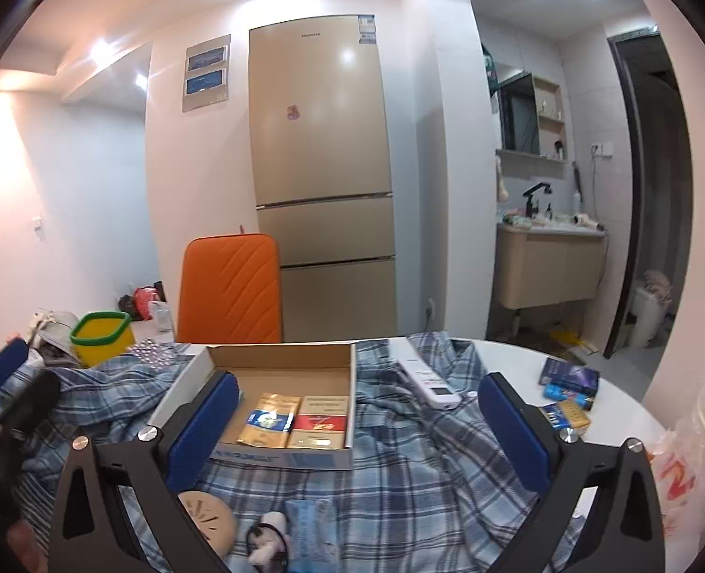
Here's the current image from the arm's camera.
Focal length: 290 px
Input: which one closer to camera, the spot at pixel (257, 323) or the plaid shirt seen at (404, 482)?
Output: plaid shirt seen at (404, 482)
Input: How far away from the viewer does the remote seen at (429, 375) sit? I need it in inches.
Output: 13.8
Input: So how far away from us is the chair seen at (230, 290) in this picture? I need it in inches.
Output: 26.6
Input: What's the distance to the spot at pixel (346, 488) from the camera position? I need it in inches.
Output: 8.7
